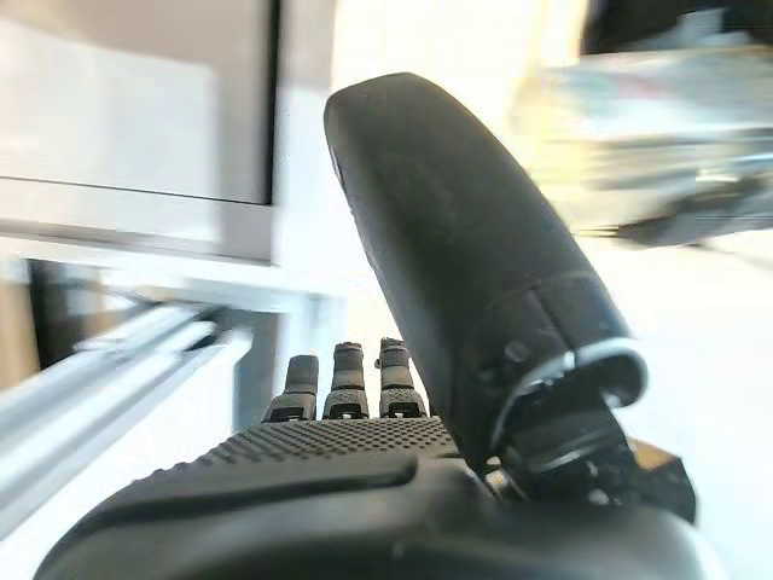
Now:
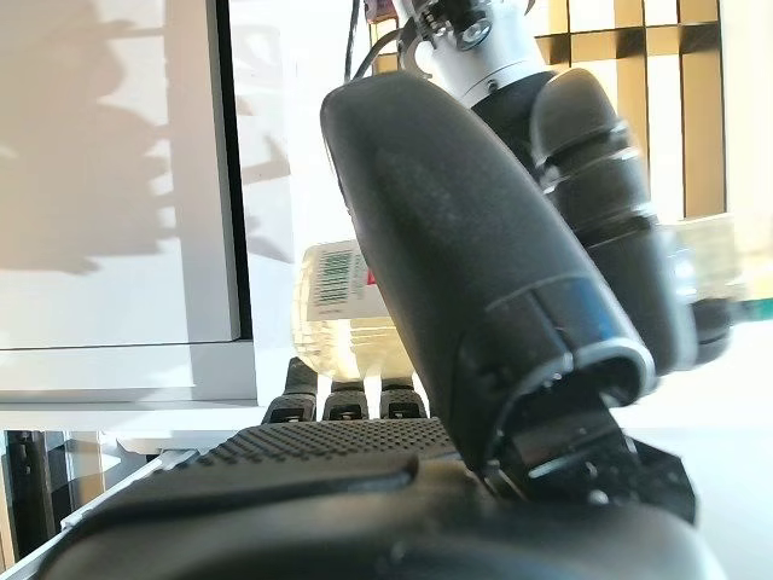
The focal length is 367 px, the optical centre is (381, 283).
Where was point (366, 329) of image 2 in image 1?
hidden
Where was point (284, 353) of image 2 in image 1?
[306, 221]
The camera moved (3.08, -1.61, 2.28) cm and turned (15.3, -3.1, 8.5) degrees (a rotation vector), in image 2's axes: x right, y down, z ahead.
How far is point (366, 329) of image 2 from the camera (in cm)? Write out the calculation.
Same point in image 1: hidden, so can't triangulate
Estimated depth ≈ 13.1 cm
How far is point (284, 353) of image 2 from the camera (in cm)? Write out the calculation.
Same point in image 1: (306, 221)
Lens distortion: small
With the camera's turn undone = (306, 221) rotated by (-15.3, 3.1, -8.5) degrees = (326, 330)
Disparity in x = 326 - 284 = 42 px
Pixels from centre = 326 - 381 = -55 px
Depth = (focal length · move right - pixels from centre · move ahead) / disparity = (367 · 3.08 - (-55) · 2.28) / 42 = (1130.36 - (-125.4)) / 42 = 1255.76 / 42 = 29.9 cm
